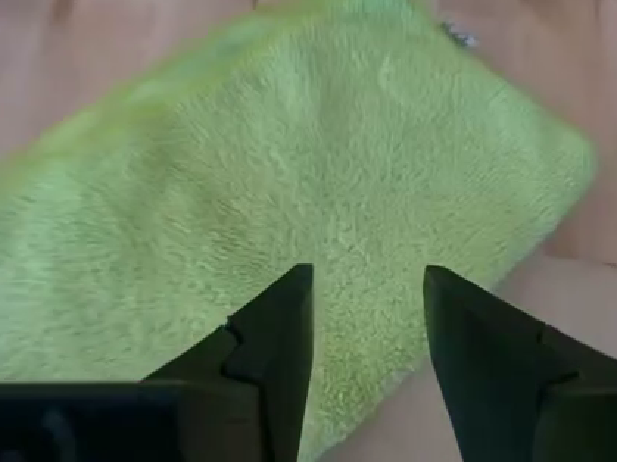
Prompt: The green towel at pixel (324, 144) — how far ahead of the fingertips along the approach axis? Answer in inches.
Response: 3.9 inches.

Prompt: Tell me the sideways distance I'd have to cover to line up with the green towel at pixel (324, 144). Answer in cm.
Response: 1.1 centimetres to the left.

